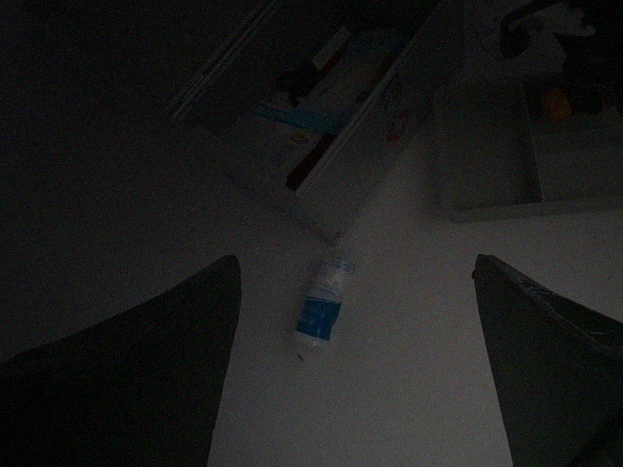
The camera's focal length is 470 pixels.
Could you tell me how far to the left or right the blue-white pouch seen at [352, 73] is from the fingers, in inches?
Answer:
Estimate: 0.3 inches to the left.
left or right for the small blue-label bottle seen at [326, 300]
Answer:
Confirmed: left.
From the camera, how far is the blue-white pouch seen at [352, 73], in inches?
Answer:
The camera is 18.7 inches from the blue-white pouch seen at [352, 73].
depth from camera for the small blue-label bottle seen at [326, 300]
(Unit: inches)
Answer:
16.3 inches from the camera.
